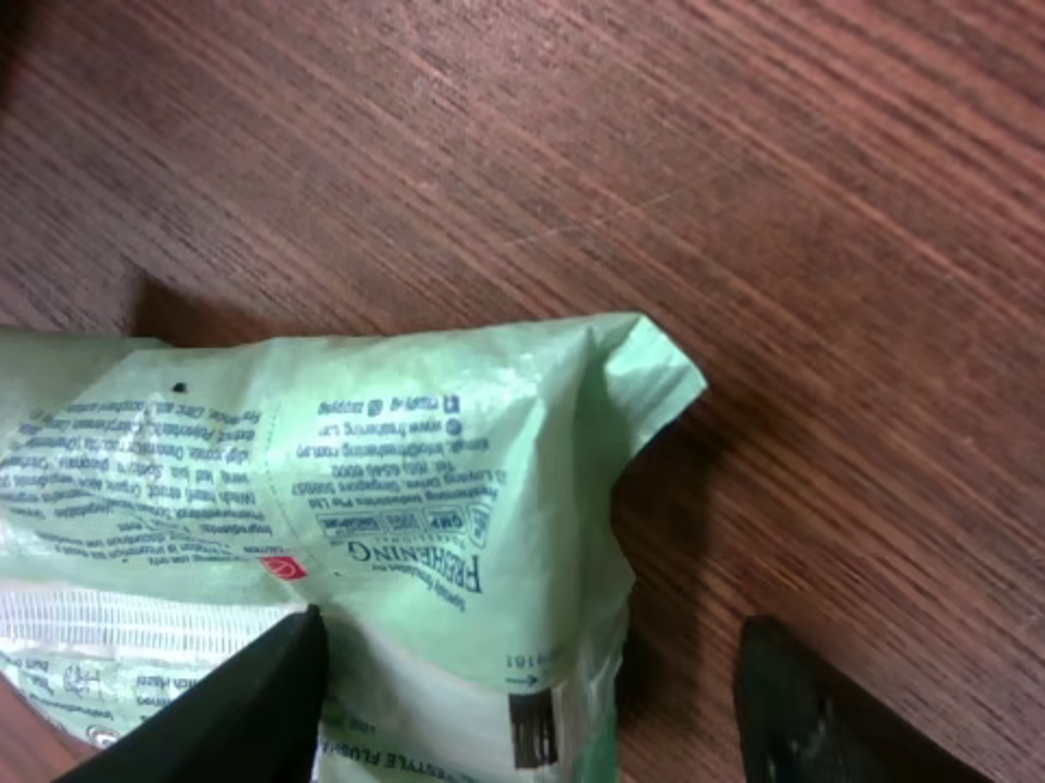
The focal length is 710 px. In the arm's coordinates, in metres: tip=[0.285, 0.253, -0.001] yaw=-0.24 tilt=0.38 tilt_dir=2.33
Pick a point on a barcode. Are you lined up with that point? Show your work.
Barcode: pixel (530, 705)
Spot straight below the gripper: (529, 648)
Offset right in the picture ≈ 0.005 m
Offset up in the picture ≈ 0.004 m
Picture right, in the arm's axes = (cos(yaw), sin(yaw)) = (cos(-0.24), sin(-0.24)) = (0.971, -0.238)
Picture up, in the arm's axes = (-sin(yaw), cos(yaw)) = (0.238, 0.971)
Move = offset right × picture right + offset up × picture up = 0.005 × (0.971, -0.238) + 0.004 × (0.238, 0.971) = (0.006, 0.003) m
New position = tip + move = (0.285, 0.253) + (0.006, 0.003) = (0.291, 0.256) m
Length of the move = √(0.006² + 0.003²) = 0.007 m
Lined up (within 0.02 m)? 0.007 < 0.02, so yes
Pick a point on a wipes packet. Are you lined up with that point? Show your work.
Wipes packet: pixel (192, 490)
Spot straight below the gripper: (529, 648)
Offset right in the picture ≈ -0.034 m
Offset up in the picture ≈ 0.026 m
Picture right, in the arm's axes = (cos(yaw), sin(yaw)) = (cos(-0.24), sin(-0.24)) = (0.971, -0.238)
Picture up, in the arm's axes = (-sin(yaw), cos(yaw)) = (0.238, 0.971)
Move = offset right × picture right + offset up × picture up = -0.034 × (0.971, -0.238) + 0.026 × (0.238, 0.971) = (-0.027, 0.033) m
New position = tip + move = (0.285, 0.253) + (-0.027, 0.033) = (0.258, 0.286) m
Length of the move = √((-0.027)² + 0.033²) = 0.043 m
Lined up (within 0.02 m)? 0.043 ≥ 0.02, so no
